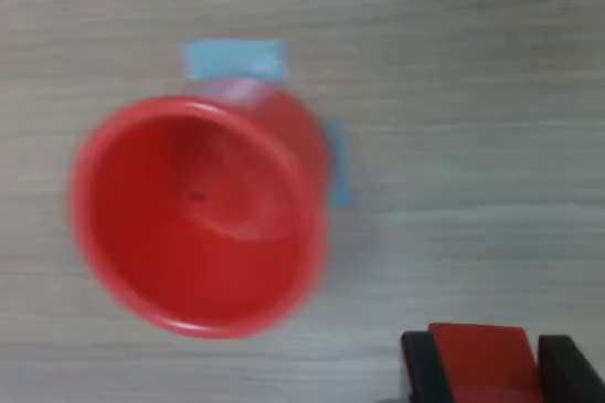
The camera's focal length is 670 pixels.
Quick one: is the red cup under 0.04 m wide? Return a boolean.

false

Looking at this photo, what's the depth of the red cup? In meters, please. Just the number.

0.322

